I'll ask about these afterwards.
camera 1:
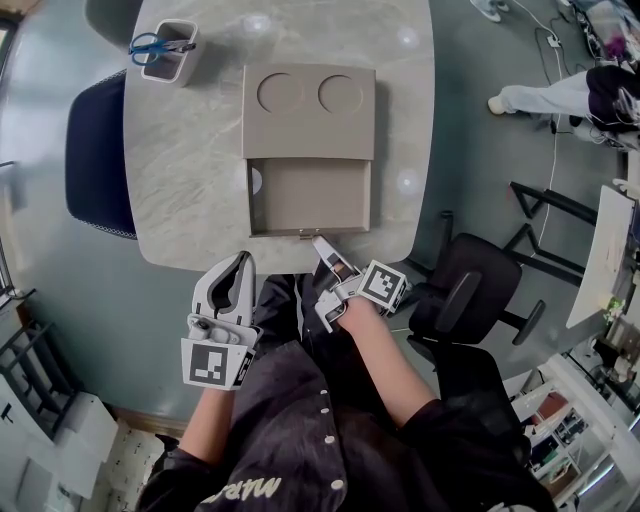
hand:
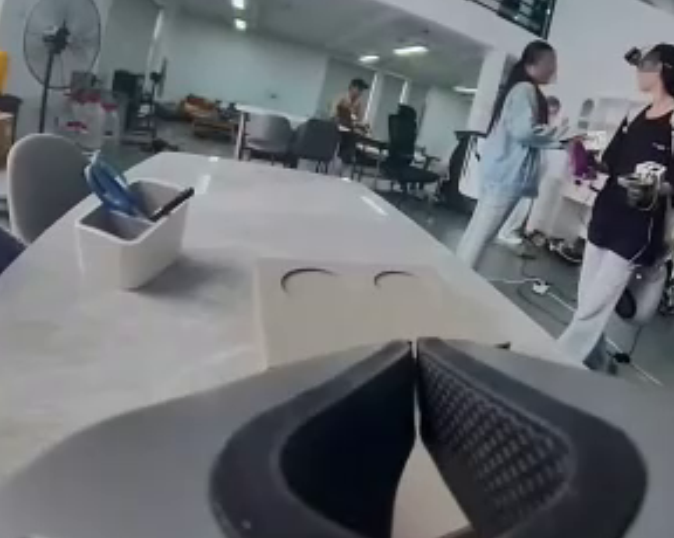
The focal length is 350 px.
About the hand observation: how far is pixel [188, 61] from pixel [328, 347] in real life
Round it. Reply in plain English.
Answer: Pixel [328, 347] and pixel [188, 61] sit about 25 feet from each other.
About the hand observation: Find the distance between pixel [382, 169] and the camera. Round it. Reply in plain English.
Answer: The estimated depth of pixel [382, 169] from the camera is 12 feet.
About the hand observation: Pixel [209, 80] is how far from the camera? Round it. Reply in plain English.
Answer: The photo places pixel [209, 80] at a depth of 21 feet.
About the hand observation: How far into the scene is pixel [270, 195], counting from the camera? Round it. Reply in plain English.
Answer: From the lens, pixel [270, 195] is about 3 feet away.
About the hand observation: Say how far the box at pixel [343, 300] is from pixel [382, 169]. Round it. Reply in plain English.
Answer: A string stretched from the box at pixel [343, 300] to pixel [382, 169] would measure 12 feet.
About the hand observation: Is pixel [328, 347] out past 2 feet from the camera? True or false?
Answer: False
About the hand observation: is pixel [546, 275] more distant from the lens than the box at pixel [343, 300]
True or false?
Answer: True
